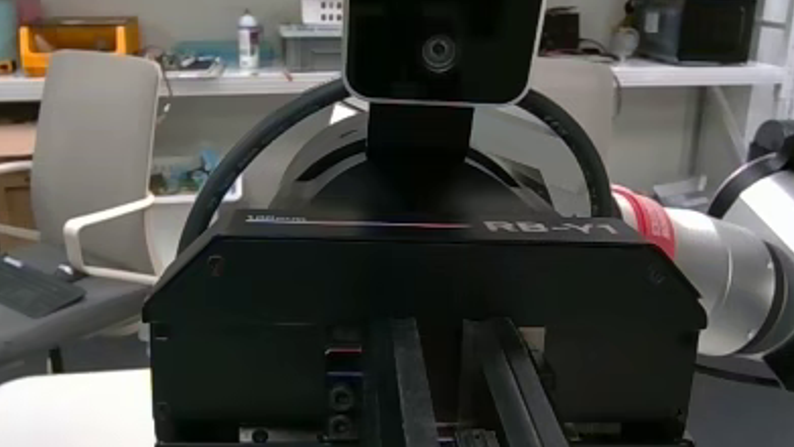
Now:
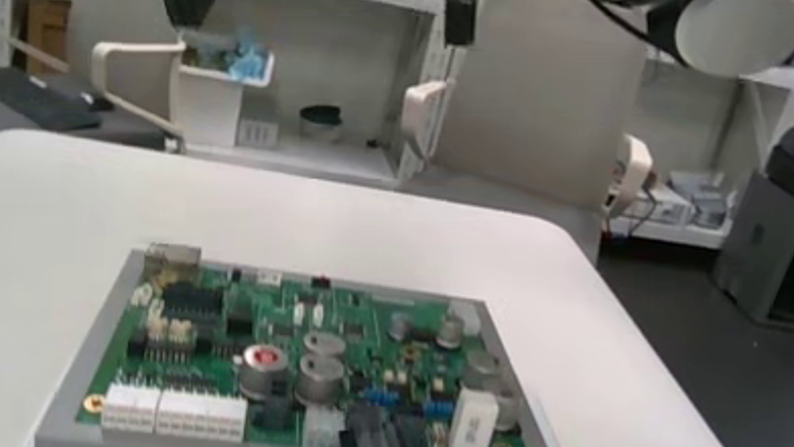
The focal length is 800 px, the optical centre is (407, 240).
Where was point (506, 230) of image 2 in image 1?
hidden
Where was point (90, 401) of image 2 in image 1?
out of view
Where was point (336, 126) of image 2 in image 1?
hidden
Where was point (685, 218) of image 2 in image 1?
hidden
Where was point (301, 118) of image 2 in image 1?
hidden
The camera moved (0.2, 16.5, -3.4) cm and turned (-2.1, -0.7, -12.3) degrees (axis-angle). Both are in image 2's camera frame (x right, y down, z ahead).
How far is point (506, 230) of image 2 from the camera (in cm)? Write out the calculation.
In image 1: hidden, so can't triangulate
Depth ~ 106.3 cm
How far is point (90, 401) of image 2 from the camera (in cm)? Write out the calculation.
In image 1: out of view, so can't triangulate
Depth ~ 29.6 cm
